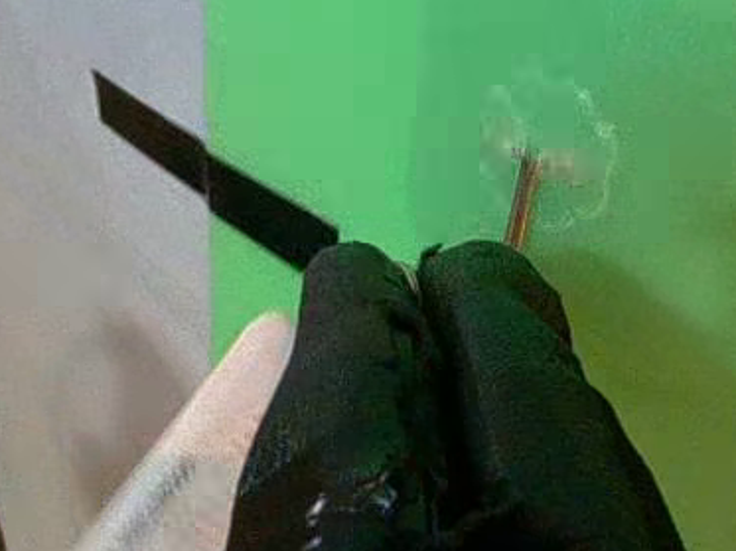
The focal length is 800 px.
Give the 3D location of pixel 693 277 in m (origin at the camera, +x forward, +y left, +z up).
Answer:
(0.115, -0.047, 0.000)

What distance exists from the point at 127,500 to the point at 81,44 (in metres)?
0.172

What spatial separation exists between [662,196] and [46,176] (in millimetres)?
264

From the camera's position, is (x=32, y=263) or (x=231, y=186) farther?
(x=32, y=263)

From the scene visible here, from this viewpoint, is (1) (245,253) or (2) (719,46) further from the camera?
(1) (245,253)

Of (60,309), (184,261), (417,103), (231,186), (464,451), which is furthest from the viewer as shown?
(60,309)

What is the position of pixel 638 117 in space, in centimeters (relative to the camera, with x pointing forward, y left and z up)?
(11.3, -3.9, 2.3)

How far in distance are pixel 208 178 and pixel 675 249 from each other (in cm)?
13.8

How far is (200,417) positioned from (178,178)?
0.383 feet

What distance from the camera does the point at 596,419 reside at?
0.223 feet

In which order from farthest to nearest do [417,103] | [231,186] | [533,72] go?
[231,186], [417,103], [533,72]

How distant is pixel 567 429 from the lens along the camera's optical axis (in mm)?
66

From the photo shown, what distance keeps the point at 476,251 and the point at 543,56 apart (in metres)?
0.042

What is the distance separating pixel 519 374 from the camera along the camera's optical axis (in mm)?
70

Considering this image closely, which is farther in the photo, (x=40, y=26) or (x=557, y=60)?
(x=40, y=26)

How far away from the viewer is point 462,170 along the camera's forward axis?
0.141 m

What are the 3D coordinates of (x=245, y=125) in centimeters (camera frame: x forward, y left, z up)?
(19.6, 3.1, 3.8)

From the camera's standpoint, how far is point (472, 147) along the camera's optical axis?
13.8 centimetres

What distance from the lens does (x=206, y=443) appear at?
0.131 metres

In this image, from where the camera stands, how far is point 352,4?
150 millimetres

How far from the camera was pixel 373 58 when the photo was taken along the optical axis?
15.1cm

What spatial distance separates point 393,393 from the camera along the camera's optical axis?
0.213ft

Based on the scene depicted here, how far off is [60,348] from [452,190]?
27.9cm
